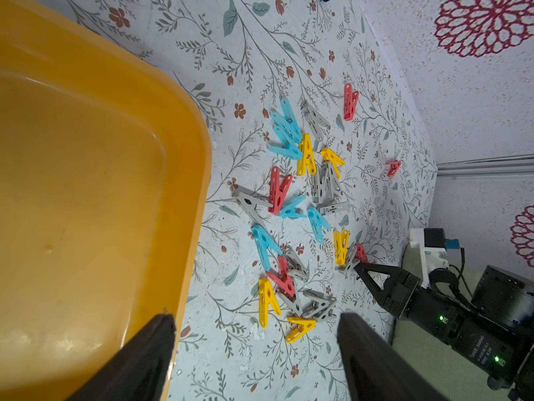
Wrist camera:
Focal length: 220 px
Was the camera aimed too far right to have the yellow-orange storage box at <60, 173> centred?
Yes.

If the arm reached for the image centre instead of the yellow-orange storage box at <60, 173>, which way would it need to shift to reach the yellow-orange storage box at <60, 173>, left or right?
Left.

